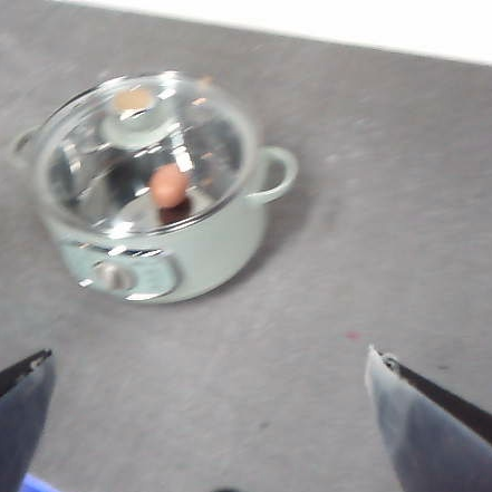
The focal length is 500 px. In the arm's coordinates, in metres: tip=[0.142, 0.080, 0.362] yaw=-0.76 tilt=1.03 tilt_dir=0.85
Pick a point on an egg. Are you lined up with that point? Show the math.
Egg: at (170, 186)
Going straight down, the gripper lands: below the image
Offset right in the image ≈ -0.072 m
Offset up in the image ≈ 0.347 m
Image right, in the arm's axes = (cos(yaw), sin(yaw)) = (cos(-0.76), sin(-0.76)) = (0.725, -0.689)
Image up, in the arm's axes = (-sin(yaw), cos(yaw)) = (0.689, 0.725)
Move = offset right * image right + offset up * image up = -0.072 * (0.725, -0.689) + 0.347 * (0.689, 0.725) = (0.187, 0.301) m
Goal = tip + move = (0.142, 0.080) + (0.187, 0.301) = (0.329, 0.381) m
Length of the move = sqrt(0.187^2 + 0.301^2) = 0.354 m
Lined up (within 0.02 m)? 0.354 >= 0.02, so no
